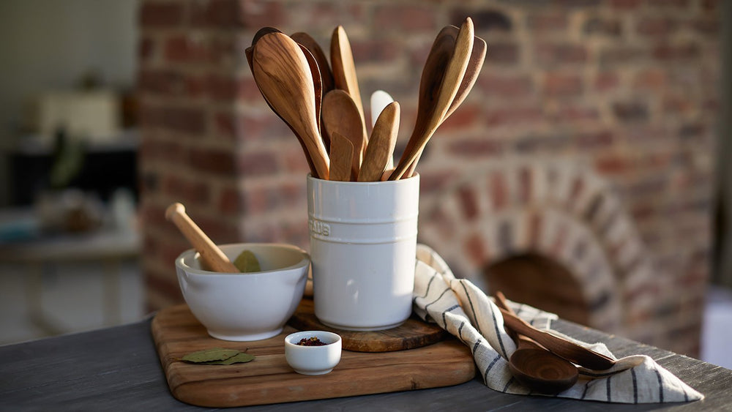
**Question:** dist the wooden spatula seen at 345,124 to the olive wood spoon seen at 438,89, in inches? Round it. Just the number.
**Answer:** 4

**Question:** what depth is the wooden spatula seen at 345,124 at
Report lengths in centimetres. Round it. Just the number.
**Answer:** 122

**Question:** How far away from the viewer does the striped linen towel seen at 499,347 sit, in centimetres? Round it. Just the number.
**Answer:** 121

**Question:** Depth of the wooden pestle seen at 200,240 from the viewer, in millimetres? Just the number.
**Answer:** 1249

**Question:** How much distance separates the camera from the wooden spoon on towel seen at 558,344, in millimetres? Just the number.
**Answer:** 1180

